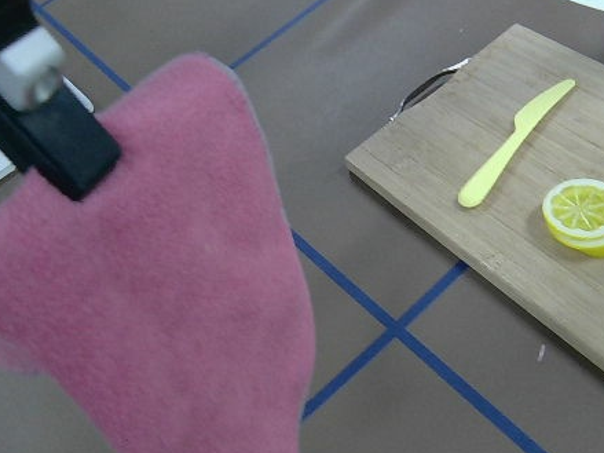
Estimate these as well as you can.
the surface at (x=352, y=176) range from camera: 0.621 meters.
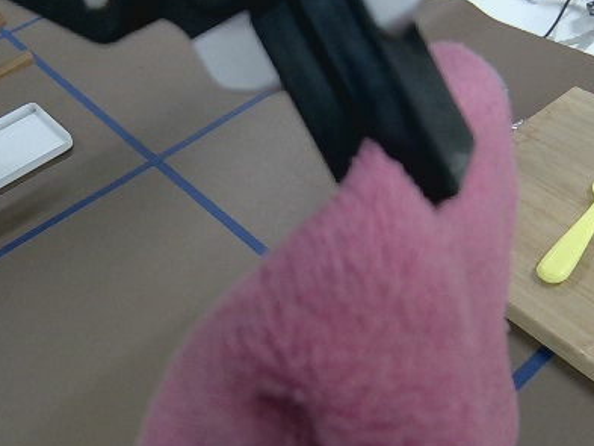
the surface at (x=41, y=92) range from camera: 0.822 meters.
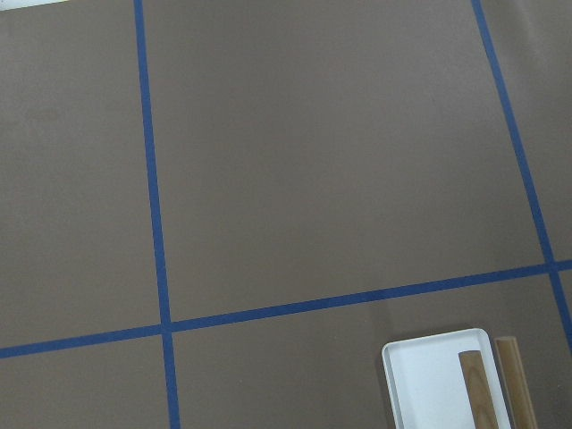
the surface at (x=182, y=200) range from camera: 0.450 meters.
